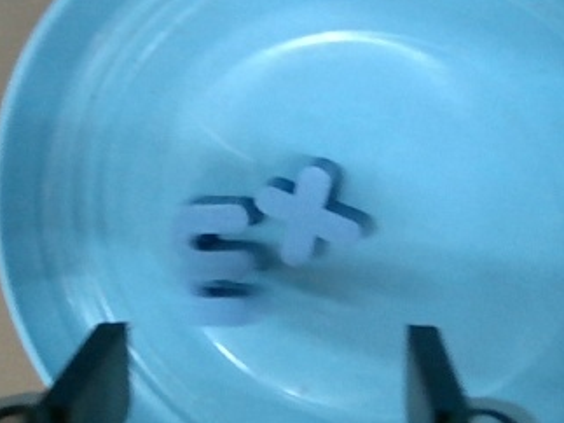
Left or right of the gripper: the medium blue plate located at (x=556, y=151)?

right

To aim the TCP right at the medium blue plate, is that up or down in the image?

up

